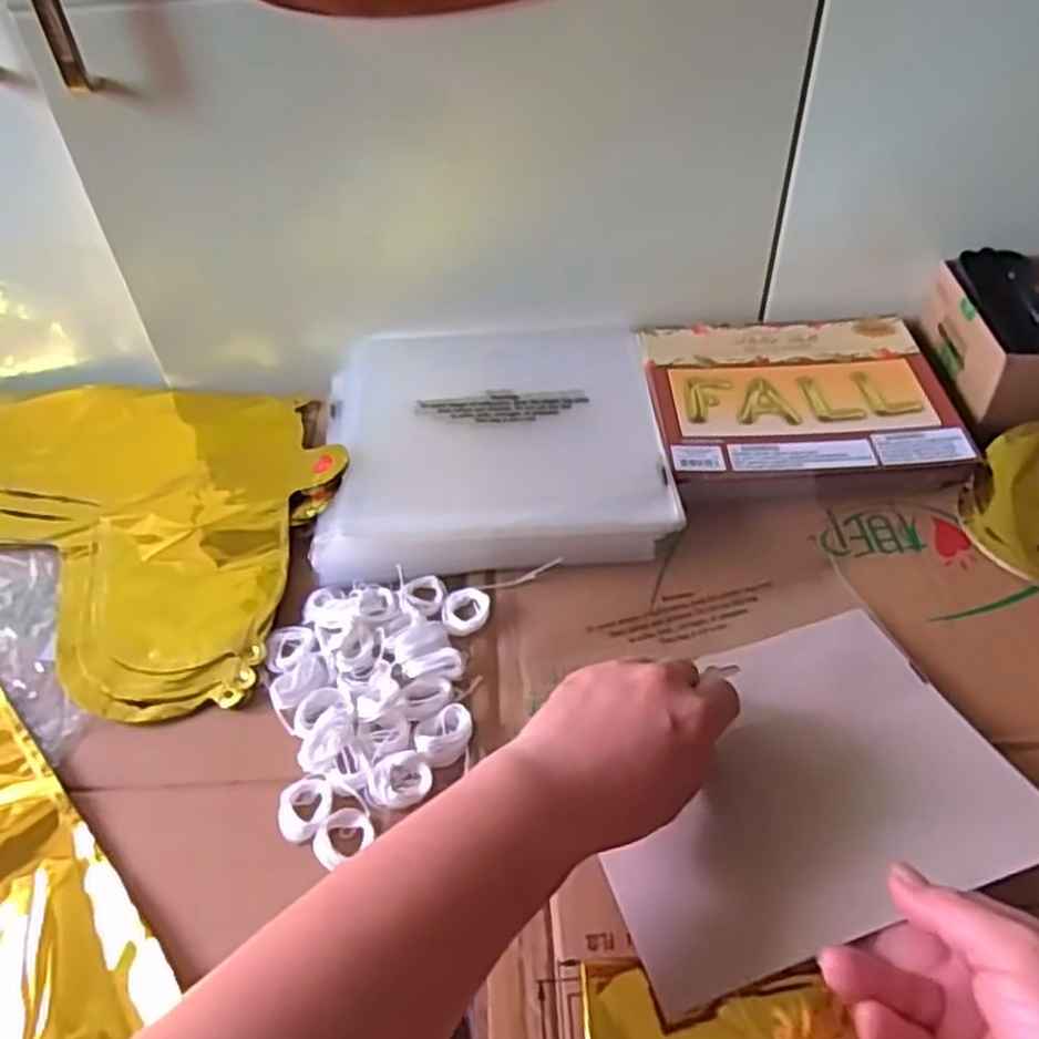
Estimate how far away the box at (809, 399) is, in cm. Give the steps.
Edges: (655, 418), (949, 399)
True span ≈ 20.1 cm
Span in the image = √((949 − 655)² + (418 − 399)²) = 295 px
Focal length ≈ 870 px
Distance from the camera = focal length × true span ÷ span in the image = 870 × 20.1 ÷ 295 = 59.3 cm
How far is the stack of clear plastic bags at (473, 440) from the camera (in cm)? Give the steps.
Edges: (311, 542), (684, 513)
True span ≈ 24.8 cm
Span in the image = √((684 − 311)² + (542 − 513)²) = 374 px
Distance from the camera = focal length × true span ÷ span in the image = 870 × 24.8 ÷ 374 = 57.7 cm
